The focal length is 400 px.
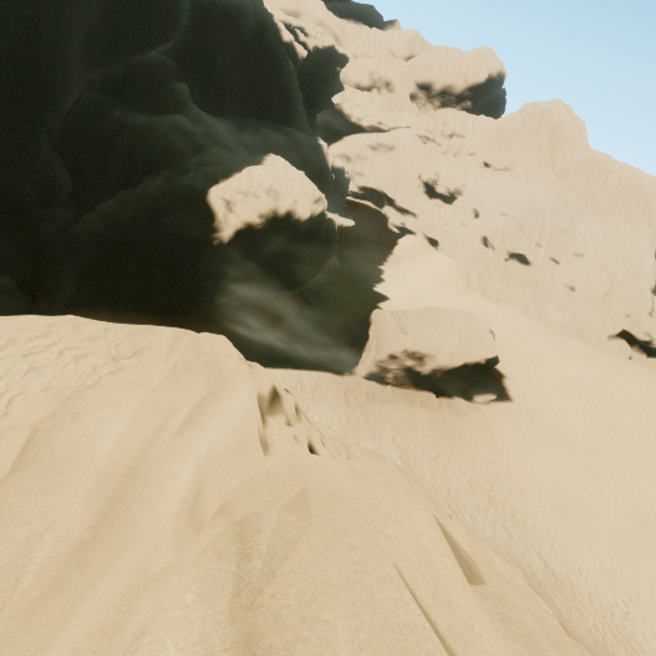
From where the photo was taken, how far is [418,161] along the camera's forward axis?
63.7 metres

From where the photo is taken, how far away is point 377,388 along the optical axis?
2828 centimetres

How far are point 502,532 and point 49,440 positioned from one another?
20863mm

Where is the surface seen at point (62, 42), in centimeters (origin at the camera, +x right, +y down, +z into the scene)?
(-1534, -1636, 2375)

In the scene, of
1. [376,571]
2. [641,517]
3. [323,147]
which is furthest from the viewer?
[323,147]

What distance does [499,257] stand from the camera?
1978 inches

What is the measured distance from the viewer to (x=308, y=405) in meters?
23.2

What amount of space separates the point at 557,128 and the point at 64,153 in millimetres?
60712

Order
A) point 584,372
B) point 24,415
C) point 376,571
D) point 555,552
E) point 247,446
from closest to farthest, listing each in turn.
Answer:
point 376,571, point 247,446, point 24,415, point 555,552, point 584,372

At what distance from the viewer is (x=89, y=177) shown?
1103 inches

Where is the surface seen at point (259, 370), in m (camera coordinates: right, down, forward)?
(-1.51, 0.95, 8.67)

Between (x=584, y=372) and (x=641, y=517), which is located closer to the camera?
(x=641, y=517)

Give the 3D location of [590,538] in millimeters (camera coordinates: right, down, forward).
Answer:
(13999, 11275, 20899)

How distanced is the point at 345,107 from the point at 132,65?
45451 mm

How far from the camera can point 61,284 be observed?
24398 millimetres

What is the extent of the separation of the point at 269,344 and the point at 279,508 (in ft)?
93.0

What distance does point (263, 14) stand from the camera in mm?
40532

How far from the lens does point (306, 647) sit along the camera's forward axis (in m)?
1.12

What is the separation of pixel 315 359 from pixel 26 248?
20195 mm

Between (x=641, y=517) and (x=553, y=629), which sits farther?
(x=641, y=517)

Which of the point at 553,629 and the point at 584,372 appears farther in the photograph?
the point at 584,372

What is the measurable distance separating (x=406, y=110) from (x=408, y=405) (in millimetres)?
61549

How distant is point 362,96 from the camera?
71.2 metres
